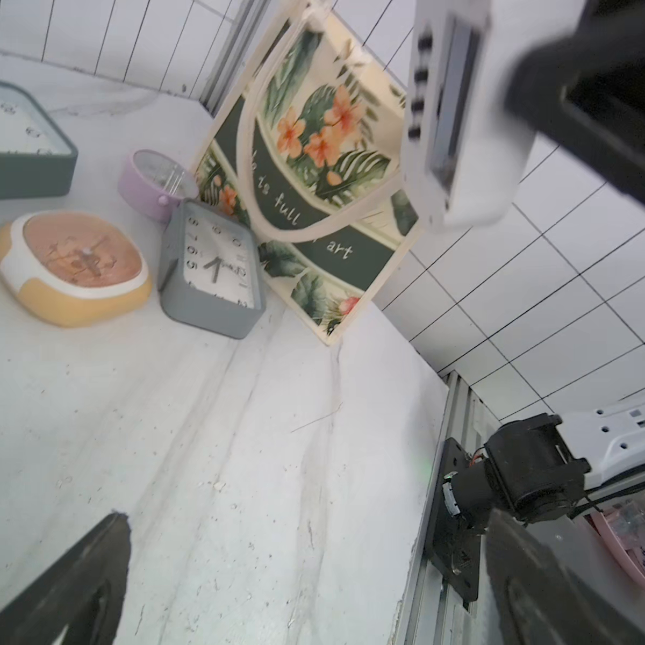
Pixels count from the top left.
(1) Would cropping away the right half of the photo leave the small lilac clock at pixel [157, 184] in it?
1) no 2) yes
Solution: 2
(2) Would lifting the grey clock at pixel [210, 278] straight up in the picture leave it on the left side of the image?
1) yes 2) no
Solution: 1
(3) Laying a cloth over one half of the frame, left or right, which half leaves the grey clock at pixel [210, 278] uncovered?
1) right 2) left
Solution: 1
